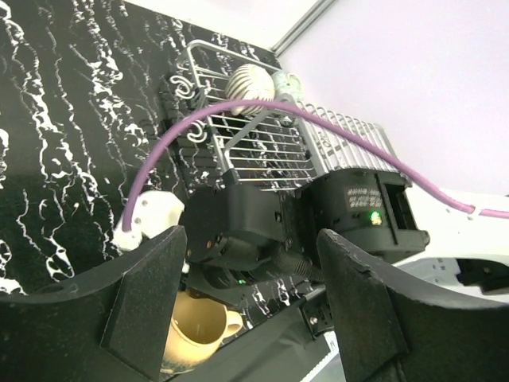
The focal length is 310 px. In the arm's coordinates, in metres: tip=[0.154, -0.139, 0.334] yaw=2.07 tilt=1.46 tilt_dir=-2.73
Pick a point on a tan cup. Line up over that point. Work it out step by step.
Tan cup: at (202, 321)
Going straight down, the gripper lands at: (76, 324)
Error right in the picture ≈ 0.126 m
Error up in the picture ≈ 0.008 m
Picture right, in the arm's axes = (cos(yaw), sin(yaw)) = (cos(2.07), sin(2.07)) = (-0.479, 0.878)
Picture up, in the arm's axes = (-sin(yaw), cos(yaw)) = (-0.878, -0.479)
Move = error right · picture right + error up · picture up = 0.126 · (-0.479, 0.878) + 0.008 · (-0.878, -0.479) = (-0.067, 0.107) m
New position = tip + move = (0.154, -0.139) + (-0.067, 0.107) = (0.087, -0.032) m
Length of the move = √((-0.067)² + 0.107²) = 0.126 m
Lined up before the move (within 0.02 m)? 0.126 ≥ 0.02, so no
